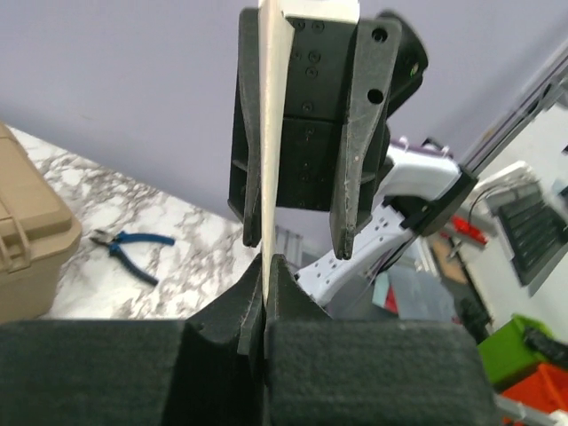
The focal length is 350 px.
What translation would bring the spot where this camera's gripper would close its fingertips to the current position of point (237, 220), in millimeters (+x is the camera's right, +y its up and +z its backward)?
(-117, 11, -722)

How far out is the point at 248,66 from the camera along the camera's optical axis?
6.58 inches

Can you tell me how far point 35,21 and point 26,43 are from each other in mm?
55

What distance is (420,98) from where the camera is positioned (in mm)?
680

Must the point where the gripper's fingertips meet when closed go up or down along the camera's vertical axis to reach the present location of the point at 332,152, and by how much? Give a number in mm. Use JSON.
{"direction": "up", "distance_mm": 54}

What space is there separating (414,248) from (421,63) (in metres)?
1.019

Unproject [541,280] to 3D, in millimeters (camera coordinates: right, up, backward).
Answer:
(500, -123, -675)

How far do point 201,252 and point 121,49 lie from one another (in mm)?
431

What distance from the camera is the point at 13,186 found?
0.387 metres

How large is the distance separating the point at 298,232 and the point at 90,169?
0.513m

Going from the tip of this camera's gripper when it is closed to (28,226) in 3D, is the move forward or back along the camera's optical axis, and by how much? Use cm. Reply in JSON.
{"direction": "forward", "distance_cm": 22.1}

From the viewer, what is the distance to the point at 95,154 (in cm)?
82.0

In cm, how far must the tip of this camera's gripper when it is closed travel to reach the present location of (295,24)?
11.9

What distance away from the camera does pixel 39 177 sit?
1.364 feet

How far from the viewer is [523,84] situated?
64.8 centimetres

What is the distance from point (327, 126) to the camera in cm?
18.7

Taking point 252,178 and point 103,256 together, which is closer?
point 252,178

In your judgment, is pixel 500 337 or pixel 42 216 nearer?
pixel 42 216

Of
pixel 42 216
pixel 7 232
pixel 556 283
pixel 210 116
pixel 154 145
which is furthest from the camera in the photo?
pixel 556 283

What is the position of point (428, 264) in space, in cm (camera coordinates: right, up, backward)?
(46.7, -15.8, -114.8)

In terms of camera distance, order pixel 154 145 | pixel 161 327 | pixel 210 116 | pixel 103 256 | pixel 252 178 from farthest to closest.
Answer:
pixel 154 145 > pixel 210 116 > pixel 103 256 > pixel 252 178 > pixel 161 327

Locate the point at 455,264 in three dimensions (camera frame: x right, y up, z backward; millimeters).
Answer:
(1538, -427, -3155)

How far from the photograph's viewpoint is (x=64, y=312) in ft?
1.733

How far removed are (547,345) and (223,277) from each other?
216.6 centimetres

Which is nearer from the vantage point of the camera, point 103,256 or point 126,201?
point 103,256

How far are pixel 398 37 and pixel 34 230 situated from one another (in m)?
0.402

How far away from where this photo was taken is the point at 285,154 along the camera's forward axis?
0.194 m
